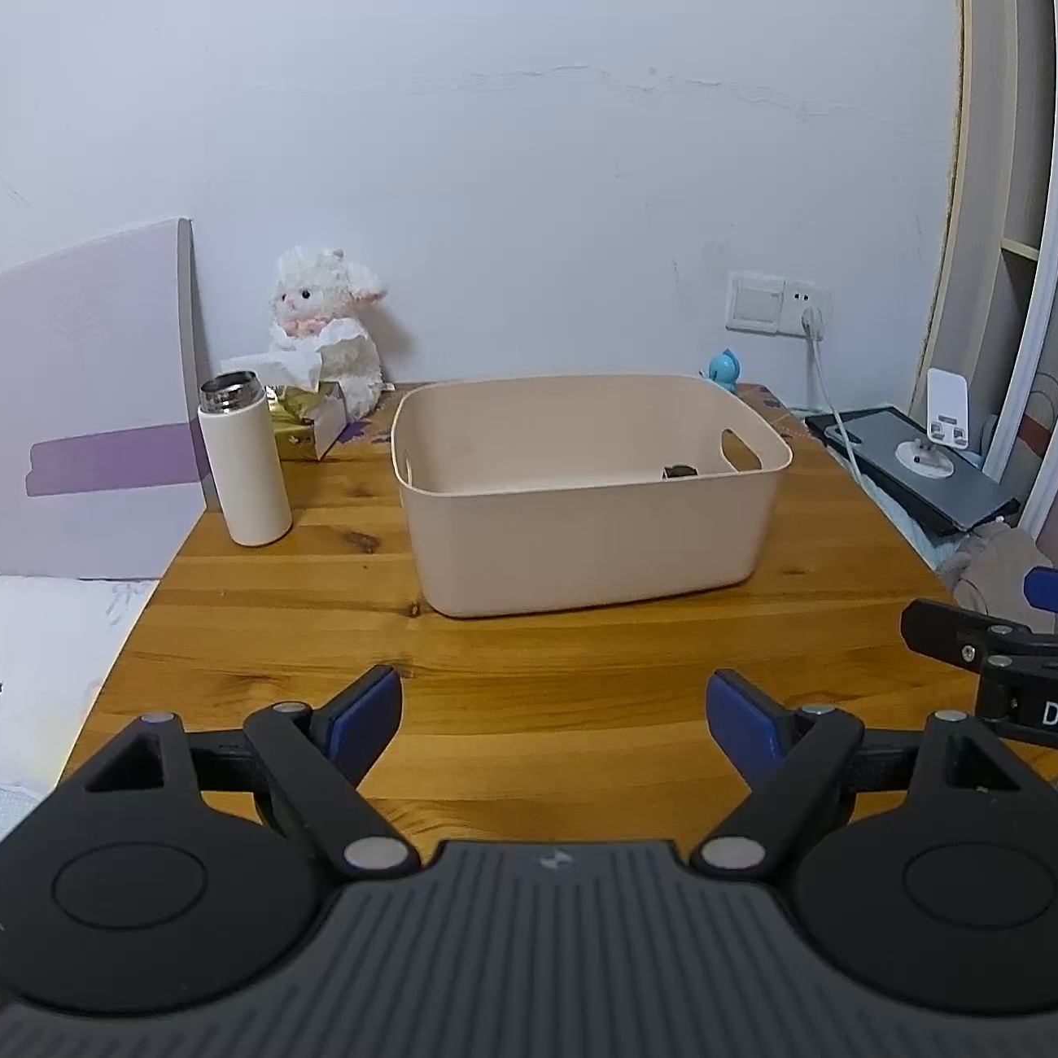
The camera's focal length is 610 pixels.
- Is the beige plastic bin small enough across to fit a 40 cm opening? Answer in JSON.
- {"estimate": true}
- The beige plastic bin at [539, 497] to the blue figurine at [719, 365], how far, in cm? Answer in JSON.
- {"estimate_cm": 53.4}
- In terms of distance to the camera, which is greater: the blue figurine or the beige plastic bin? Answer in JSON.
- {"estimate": "blue figurine"}
